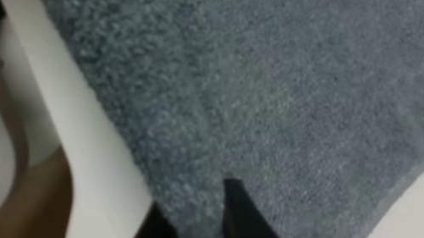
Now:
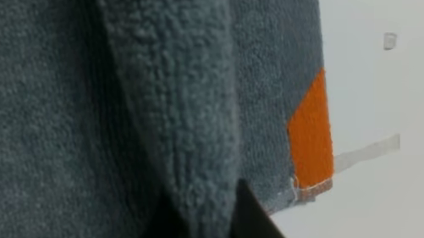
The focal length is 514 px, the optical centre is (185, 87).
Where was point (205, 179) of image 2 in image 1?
moved
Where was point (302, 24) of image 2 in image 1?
out of view
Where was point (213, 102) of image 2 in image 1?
moved
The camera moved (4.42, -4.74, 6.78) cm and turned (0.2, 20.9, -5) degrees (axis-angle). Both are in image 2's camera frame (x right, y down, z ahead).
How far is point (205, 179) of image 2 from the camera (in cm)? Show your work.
Same point in image 1: it moved, so can't triangulate
Estimated depth ≈ 10.8 cm
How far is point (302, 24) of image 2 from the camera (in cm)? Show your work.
Same point in image 1: out of view, so can't triangulate
Estimated depth ≈ 17.0 cm
